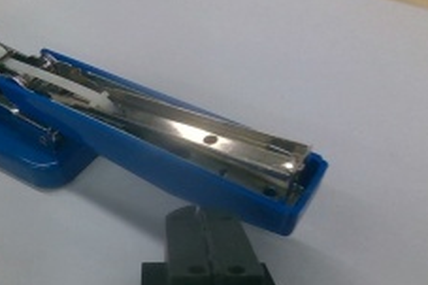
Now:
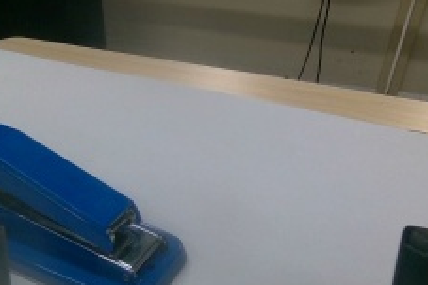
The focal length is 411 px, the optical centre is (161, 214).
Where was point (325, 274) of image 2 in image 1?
hidden
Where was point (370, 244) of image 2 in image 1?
[337, 128]
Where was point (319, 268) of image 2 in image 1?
hidden
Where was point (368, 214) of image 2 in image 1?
[343, 96]
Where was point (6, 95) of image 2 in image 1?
out of view
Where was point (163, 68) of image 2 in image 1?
out of view
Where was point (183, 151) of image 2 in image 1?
[147, 14]
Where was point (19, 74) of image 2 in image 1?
out of view
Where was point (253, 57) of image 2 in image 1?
out of view
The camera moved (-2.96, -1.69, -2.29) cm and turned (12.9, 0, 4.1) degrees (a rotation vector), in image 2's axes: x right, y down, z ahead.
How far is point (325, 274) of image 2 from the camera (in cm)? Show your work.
Same point in image 1: hidden, so can't triangulate
Depth by eye ≈ 19.0 cm
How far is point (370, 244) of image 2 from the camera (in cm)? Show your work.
Same point in image 1: (337, 128)
Lens distortion: small
With the camera's turn undone = (337, 128) rotated by (-12.9, 0, -4.1) degrees = (330, 210)
Parallax in x = 330 - 370 = -40 px
Pixels from centre = 330 - 161 = 169 px
Depth = (focal length × move right - pixels from centre × move ahead) / parallax = (411 × (-2.96) - 169 × (-2.29)) / (-40) = (-1216.56 - (-387.01)) / (-40) = -829.55 / (-40) = 20.7 cm
